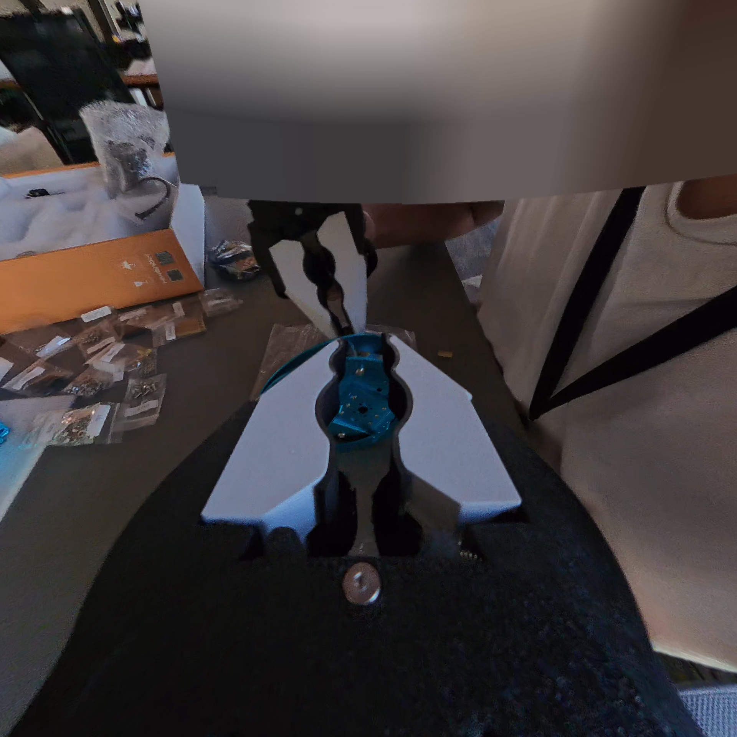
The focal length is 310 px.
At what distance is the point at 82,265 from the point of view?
1.170ft

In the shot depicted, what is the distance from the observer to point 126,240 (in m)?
0.354

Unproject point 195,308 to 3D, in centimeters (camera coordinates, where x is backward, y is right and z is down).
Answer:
(-40.5, -22.7, -7.9)

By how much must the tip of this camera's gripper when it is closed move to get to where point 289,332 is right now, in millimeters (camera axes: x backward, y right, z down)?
(-222, -96, -29)

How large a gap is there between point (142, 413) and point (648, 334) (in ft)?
1.365

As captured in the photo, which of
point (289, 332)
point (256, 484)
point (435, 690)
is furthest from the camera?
point (289, 332)

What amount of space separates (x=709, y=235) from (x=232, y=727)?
0.256 metres

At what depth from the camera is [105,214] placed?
446 mm

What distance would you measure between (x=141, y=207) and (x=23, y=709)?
547 millimetres

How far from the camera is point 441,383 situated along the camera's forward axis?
10.2cm

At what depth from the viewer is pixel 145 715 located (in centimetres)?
3.8

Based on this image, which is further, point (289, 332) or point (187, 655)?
point (289, 332)

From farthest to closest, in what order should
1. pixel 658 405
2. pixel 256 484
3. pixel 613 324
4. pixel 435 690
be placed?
pixel 613 324 → pixel 658 405 → pixel 256 484 → pixel 435 690

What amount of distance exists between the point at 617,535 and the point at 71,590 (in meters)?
0.377

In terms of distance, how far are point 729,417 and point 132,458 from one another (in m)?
0.410

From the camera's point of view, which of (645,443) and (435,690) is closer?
(435,690)

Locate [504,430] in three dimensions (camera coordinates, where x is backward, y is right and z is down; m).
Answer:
(-0.084, 0.037, 0.017)

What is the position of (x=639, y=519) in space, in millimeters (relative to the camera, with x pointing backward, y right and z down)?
(-195, 171, 96)

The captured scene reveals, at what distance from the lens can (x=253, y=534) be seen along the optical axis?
6.0 centimetres

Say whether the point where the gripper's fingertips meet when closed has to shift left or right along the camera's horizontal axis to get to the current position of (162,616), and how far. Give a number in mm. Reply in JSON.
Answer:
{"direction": "left", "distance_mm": 31}

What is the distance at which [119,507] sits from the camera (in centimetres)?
24.8

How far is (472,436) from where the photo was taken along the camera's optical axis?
0.082 m

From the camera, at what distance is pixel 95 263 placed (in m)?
0.360

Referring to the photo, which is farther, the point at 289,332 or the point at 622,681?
the point at 289,332

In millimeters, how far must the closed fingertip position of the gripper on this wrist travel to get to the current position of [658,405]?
183

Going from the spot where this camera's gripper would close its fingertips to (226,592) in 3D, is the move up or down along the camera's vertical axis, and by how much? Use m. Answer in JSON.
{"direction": "down", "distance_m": 0.050}

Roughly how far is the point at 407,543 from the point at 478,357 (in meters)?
0.204
